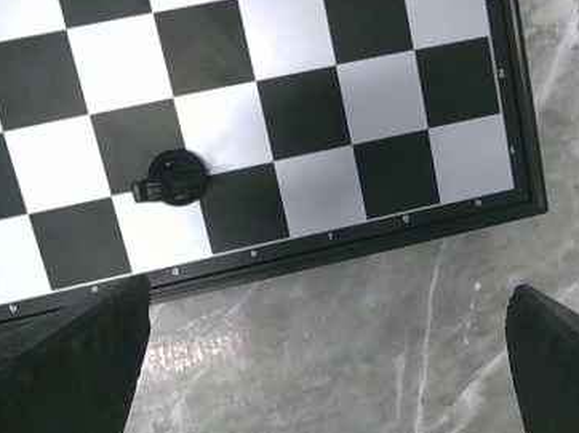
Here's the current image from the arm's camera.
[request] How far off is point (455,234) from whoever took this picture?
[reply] 29.0 centimetres.
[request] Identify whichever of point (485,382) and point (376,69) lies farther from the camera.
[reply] Point (485,382).
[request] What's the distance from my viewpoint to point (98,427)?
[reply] 12.3 centimetres.
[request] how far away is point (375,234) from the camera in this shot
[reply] 28.8 centimetres.
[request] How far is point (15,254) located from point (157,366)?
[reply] 8.5 centimetres.
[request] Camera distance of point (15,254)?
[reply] 28.2 centimetres.
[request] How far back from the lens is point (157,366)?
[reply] 31.3 centimetres.
